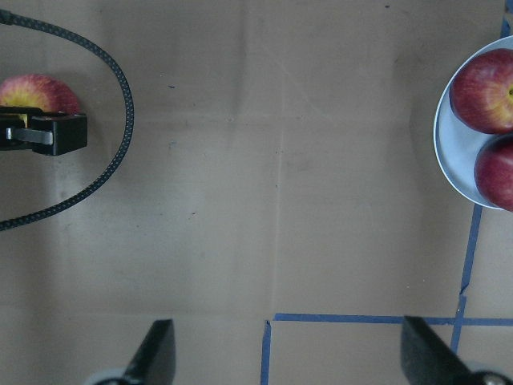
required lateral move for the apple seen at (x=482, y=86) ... right
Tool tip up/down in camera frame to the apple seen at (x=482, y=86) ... up
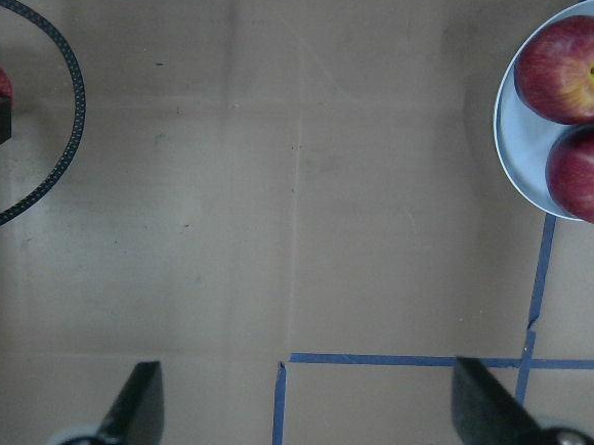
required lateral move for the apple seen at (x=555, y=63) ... right
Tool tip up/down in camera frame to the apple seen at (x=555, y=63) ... up
